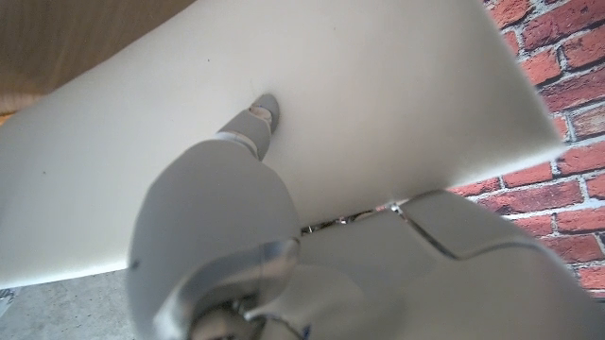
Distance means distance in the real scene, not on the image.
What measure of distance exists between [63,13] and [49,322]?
2.770 feet

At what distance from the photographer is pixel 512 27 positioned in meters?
0.47

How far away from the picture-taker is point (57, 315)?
0.67m

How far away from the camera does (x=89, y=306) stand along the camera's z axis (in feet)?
2.41

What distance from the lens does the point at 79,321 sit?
70.7 centimetres

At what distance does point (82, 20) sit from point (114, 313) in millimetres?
891

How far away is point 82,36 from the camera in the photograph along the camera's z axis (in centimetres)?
35.9

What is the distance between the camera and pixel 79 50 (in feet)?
1.25

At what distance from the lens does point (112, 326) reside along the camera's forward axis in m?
0.77

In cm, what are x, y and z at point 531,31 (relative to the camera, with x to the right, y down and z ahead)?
(50.7, -28.7, 45.7)

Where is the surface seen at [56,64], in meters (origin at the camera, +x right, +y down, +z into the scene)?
(-0.448, -0.189, 0.390)

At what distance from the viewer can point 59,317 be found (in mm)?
674

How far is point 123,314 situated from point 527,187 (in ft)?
4.40

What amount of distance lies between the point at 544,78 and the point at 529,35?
94 mm

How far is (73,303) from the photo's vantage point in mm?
705

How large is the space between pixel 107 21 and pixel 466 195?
863 mm

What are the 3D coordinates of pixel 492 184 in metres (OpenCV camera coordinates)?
(0.510, 0.022, 0.551)
